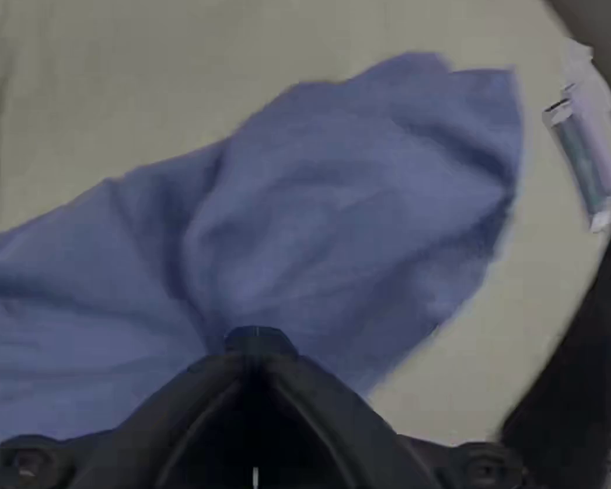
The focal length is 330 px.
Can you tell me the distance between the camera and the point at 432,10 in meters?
0.273

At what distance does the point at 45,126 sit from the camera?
16.7cm

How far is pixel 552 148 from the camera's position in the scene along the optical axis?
0.998ft

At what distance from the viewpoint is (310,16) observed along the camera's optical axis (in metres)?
0.217

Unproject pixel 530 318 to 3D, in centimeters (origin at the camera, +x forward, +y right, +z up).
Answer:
(25.9, 20.5, -7.4)

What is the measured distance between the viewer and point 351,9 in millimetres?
232

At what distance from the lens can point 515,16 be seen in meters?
0.352

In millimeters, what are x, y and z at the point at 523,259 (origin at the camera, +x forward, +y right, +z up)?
(263, 197, -21)

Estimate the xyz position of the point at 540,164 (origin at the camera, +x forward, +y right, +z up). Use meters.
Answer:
(0.288, 0.248, 0.071)

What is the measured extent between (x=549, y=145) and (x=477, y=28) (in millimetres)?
155

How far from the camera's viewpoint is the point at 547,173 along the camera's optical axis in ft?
0.953

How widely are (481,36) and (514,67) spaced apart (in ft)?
0.183

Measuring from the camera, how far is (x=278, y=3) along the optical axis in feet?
0.690

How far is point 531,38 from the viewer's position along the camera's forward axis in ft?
1.152

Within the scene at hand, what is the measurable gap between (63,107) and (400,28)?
0.283 metres
